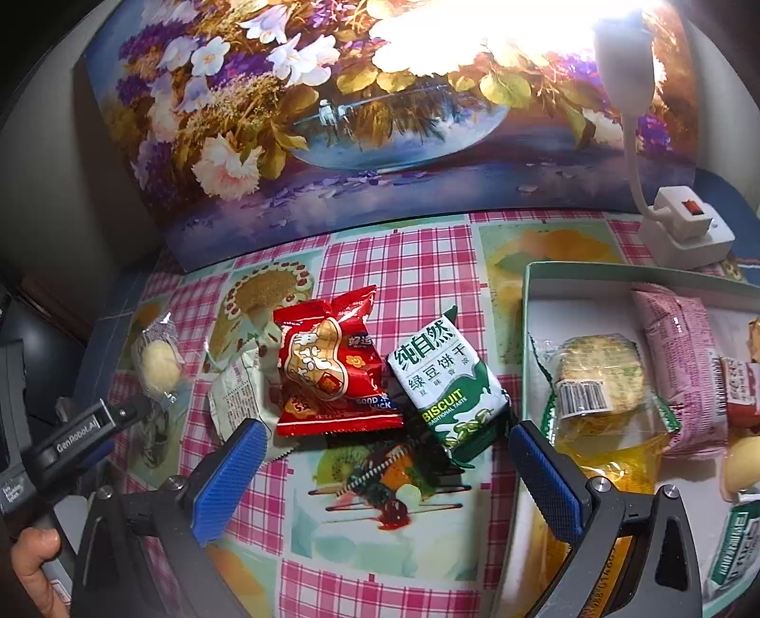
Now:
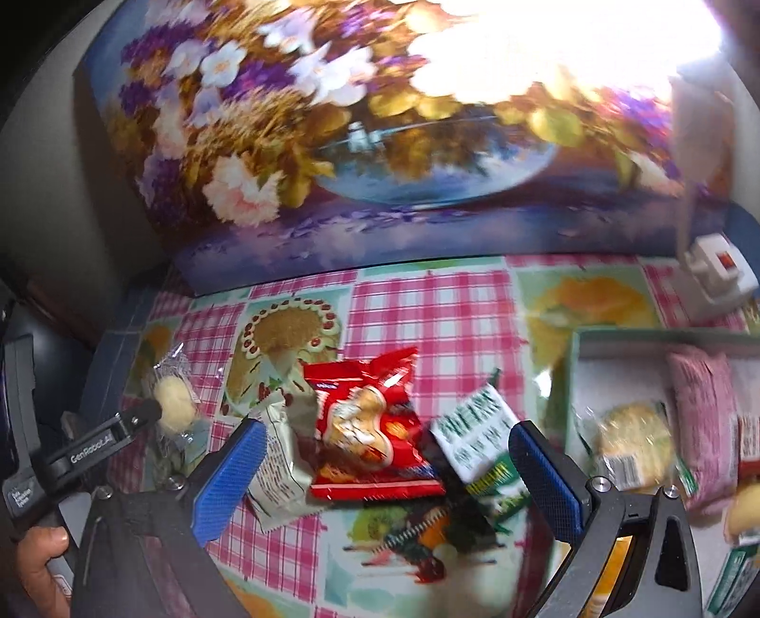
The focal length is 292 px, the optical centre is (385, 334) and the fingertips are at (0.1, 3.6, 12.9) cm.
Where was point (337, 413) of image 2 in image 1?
[297, 340]
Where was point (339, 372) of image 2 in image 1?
[304, 312]
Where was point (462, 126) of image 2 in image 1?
[418, 95]
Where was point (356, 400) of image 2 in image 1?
[315, 330]
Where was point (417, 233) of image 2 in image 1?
[382, 195]
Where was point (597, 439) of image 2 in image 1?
[558, 367]
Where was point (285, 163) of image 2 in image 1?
[264, 139]
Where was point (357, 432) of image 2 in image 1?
[315, 359]
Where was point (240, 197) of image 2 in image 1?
[224, 173]
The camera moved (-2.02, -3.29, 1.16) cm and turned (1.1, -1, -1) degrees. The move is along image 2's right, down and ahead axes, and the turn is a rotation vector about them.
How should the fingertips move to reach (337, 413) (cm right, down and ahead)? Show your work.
Match in image 1: (297, 340)
Lens distortion: small
Without the rotation = (297, 340) rotated by (-1.1, 1, 1) degrees = (302, 344)
Parallax in y = 344 − 413 = -69 px
Pixels from centre = 344 − 334 = 10 px
Depth = (focal length × move down − pixels from centre × move ahead) / parallax = (292 × (-3.29) − 10 × 1.16) / (-69) = (-960.68 − 11.6) / (-69) = -972.28 / (-69) = 14.1 cm
Right of the camera = (x − centre x) × depth / focal length = (337 − 385) × 14.1 / 292 = -2.3 cm
Down from the camera = (y − centre y) × depth / focal length = (413 − 334) × 14.1 / 292 = 3.8 cm
Offset = (right, down, depth) − fingertips = (-2.3, 3.8, 14.1) − (0.1, 3.6, 12.9) = (-2.4, 0.2, 1.2) cm
Between the fingers? maybe
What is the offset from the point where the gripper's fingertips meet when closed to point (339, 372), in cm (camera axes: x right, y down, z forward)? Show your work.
Match in image 1: (304, 312)
Lens distortion: small
Without the rotation = (304, 312) rotated by (-1.1, 1, 1) degrees = (310, 316)
Parallax in y = 316 − 372 = -56 px
Pixels from centre = 316 − 334 = -18 px
Depth = (focal length × move down − pixels from centre × move ahead) / parallax = (292 × (-3.29) − (-18) × 1.16) / (-56) = (-960.68 − (-20.88)) / (-56) = -939.8 / (-56) = 16.8 cm
Right of the camera = (x − centre x) × depth / focal length = (339 − 385) × 16.8 / 292 = -2.6 cm
Down from the camera = (y − centre y) × depth / focal length = (372 − 334) × 16.8 / 292 = 2.2 cm
Offset = (right, down, depth) − fingertips = (-2.6, 2.2, 16.8) − (0.1, 3.6, 12.9) = (-2.7, -1.4, 3.9) cm
Between the fingers? no
